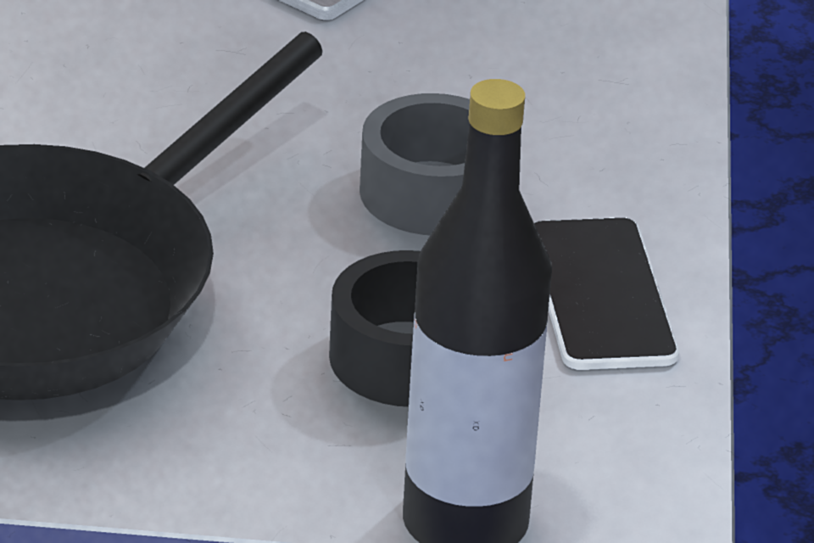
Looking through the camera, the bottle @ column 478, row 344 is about 1.88 meters away.
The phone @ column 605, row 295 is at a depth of 2.17 meters.
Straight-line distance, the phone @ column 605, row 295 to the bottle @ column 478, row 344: 0.31 meters.
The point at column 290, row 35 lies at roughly 2.42 meters from the camera.
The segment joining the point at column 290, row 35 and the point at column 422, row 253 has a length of 0.57 meters.
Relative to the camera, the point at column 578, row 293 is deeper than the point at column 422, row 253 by 0.29 meters.
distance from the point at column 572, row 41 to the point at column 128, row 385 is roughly 0.52 meters
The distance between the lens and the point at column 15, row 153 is 2.21 meters.
